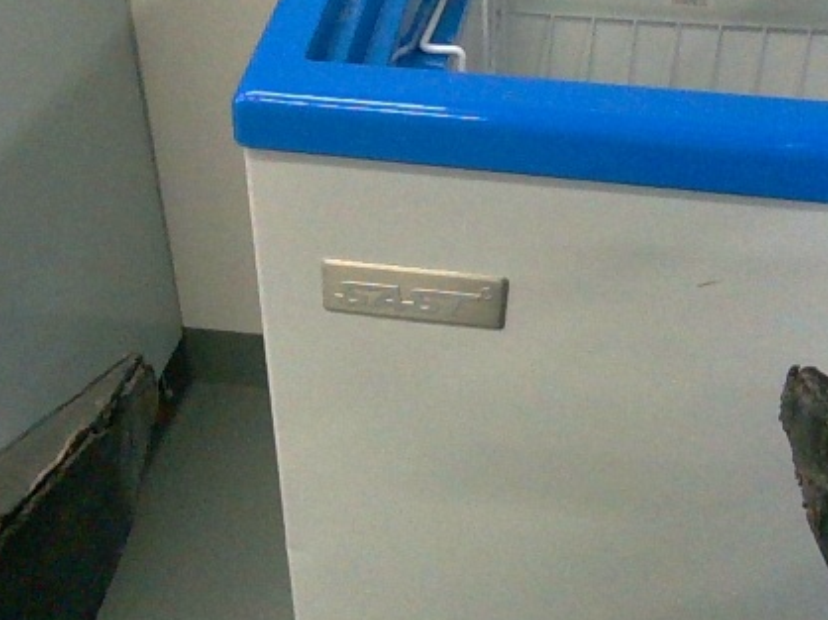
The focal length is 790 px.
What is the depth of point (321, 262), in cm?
31.4
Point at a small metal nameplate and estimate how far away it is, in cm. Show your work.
Location: (462, 300)
Edge pixels: (323, 285), (506, 303)
Apparent size = sqrt((506 - 323)^2 + (303 - 285)^2) = 184 px
Actual size: about 7.3 cm
Depth = focal length * actual size / apparent size = 790 * 7.3 / 184 = 31.3 cm
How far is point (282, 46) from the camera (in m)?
0.301
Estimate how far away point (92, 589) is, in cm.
8.5
